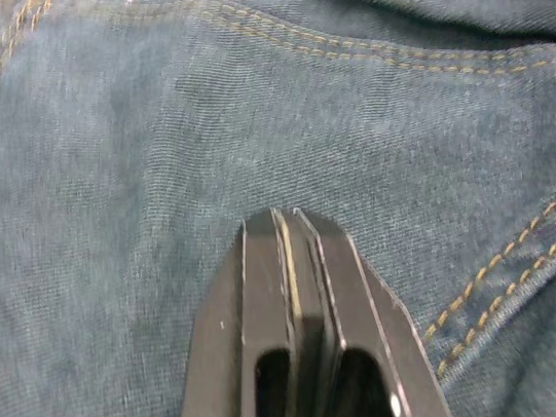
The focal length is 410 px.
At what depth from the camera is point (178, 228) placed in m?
0.095

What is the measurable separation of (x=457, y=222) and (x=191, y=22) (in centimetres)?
9.3

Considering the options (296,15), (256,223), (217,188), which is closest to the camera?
(256,223)

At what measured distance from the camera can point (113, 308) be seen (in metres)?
0.083

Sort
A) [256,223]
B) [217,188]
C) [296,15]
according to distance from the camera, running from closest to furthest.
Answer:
[256,223]
[217,188]
[296,15]

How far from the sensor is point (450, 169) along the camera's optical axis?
0.097 metres

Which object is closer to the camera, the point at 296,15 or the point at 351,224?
the point at 351,224

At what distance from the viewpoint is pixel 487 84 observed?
0.107 meters

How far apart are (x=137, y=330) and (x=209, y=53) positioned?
77 mm

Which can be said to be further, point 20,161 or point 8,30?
point 8,30

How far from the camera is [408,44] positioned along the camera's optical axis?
0.116 metres

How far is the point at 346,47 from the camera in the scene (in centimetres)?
11.6

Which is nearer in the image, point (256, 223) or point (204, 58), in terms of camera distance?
point (256, 223)

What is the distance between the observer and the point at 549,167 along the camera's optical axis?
92mm

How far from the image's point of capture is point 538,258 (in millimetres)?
82

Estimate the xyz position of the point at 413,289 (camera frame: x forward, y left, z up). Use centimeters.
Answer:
(8.2, -2.7, -1.6)

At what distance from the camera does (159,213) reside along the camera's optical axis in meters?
0.095

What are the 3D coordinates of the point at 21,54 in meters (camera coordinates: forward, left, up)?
(0.124, 0.082, 0.049)

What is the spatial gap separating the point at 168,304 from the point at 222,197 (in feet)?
0.100

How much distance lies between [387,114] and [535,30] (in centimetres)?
4.6

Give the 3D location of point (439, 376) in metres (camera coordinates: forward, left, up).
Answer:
(0.075, -0.030, -0.031)
